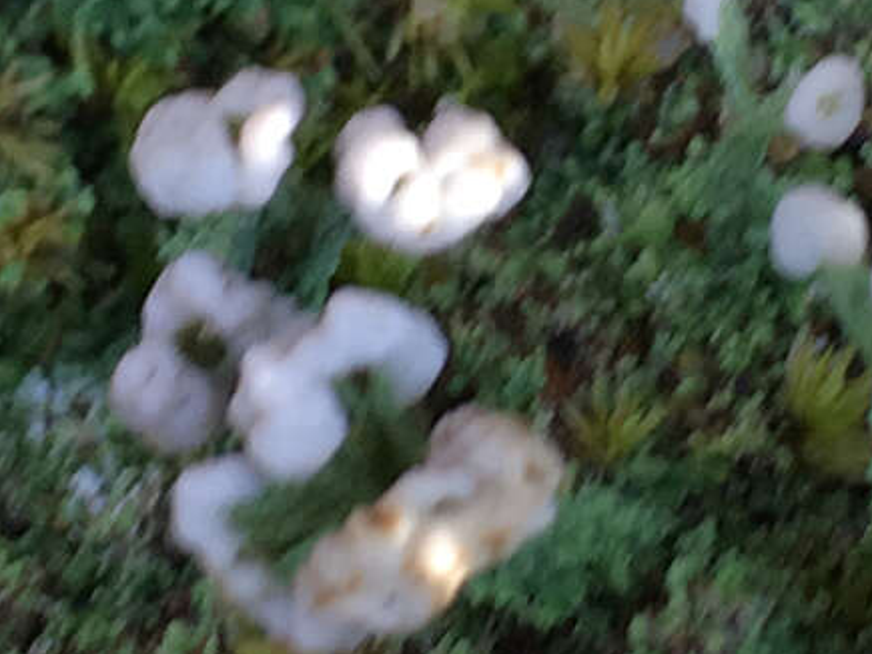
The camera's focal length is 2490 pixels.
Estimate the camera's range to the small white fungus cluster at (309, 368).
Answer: Looking through the camera, the small white fungus cluster at (309, 368) is about 57 mm away.
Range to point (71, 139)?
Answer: The distance between the lens and point (71, 139) is 74 mm.
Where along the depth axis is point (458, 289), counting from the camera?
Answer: The image puts point (458, 289) at a depth of 70 mm.
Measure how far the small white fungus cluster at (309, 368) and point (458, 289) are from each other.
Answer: The Euclidean distance from the small white fungus cluster at (309, 368) to point (458, 289) measures 14 mm.
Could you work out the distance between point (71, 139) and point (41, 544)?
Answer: The distance of point (71, 139) from point (41, 544) is about 12 mm.
